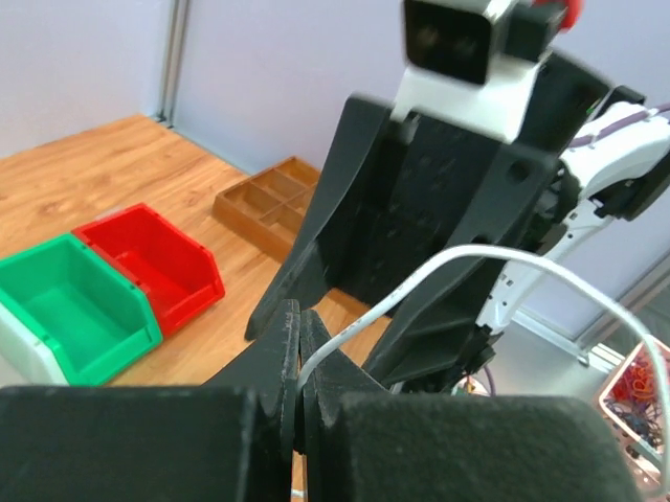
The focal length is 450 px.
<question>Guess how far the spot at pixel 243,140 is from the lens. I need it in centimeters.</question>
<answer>That's 101.3 centimeters.</answer>
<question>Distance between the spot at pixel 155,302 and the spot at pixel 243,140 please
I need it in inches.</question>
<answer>Best guess: 20.2 inches.</answer>
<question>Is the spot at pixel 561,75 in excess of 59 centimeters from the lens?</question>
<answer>nope</answer>
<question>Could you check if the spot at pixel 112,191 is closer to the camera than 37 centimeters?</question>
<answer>nope</answer>
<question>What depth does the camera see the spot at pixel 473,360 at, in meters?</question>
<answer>The depth is 0.602 meters.</answer>
